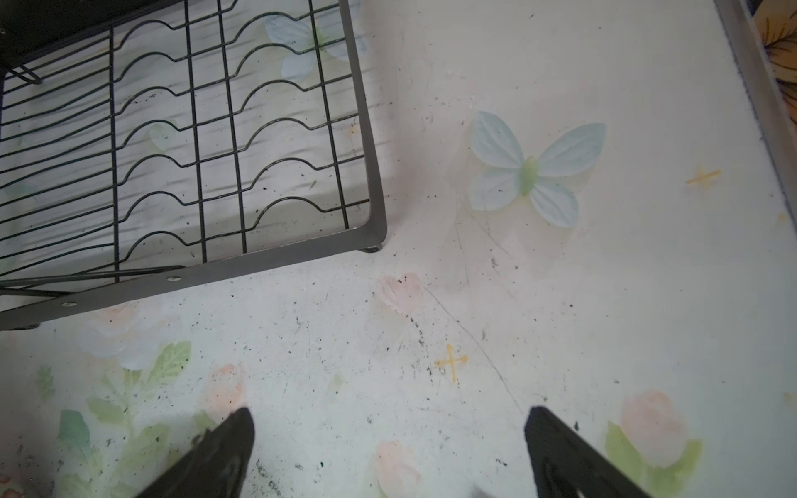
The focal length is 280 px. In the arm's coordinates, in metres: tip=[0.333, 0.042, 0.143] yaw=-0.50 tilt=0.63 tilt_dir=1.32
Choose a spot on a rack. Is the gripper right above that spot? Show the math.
Rack: pixel (187, 170)
Going straight down, the gripper lands at: (417, 355)
Offset right in the image ≈ -0.219 m
Offset up in the image ≈ 0.161 m
Image right, in the arm's axes = (cos(yaw), sin(yaw)) = (cos(-0.50), sin(-0.50)) = (0.878, -0.479)
Image up, in the arm's axes = (-sin(yaw), cos(yaw)) = (0.479, 0.878)
Move = offset right × image right + offset up × image up = -0.219 × (0.878, -0.479) + 0.161 × (0.479, 0.878) = (-0.115, 0.246) m
Goal = tip + move = (0.333, 0.042) + (-0.115, 0.246) = (0.218, 0.288) m
Length of the move = √((-0.115)² + 0.246²) = 0.272 m
Lined up (within 0.02 m)? 0.272 ≥ 0.02, so no
